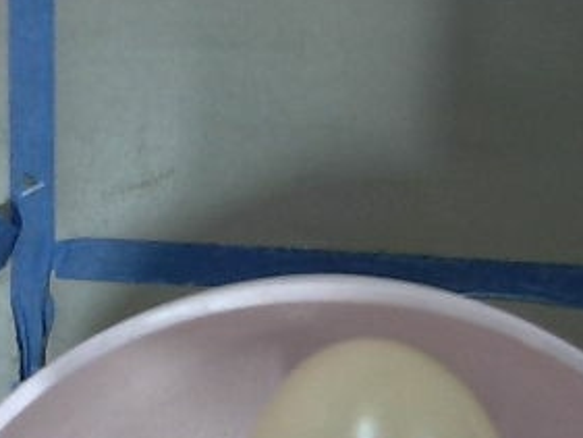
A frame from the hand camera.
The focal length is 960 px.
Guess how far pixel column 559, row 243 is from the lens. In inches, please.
~8.4 in
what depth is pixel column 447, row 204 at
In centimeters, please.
~21.2 cm
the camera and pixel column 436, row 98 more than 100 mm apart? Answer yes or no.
Yes
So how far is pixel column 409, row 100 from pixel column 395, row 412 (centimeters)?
~8.4 cm
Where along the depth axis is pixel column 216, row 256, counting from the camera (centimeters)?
~21.5 cm
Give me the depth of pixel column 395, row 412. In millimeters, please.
~144 mm
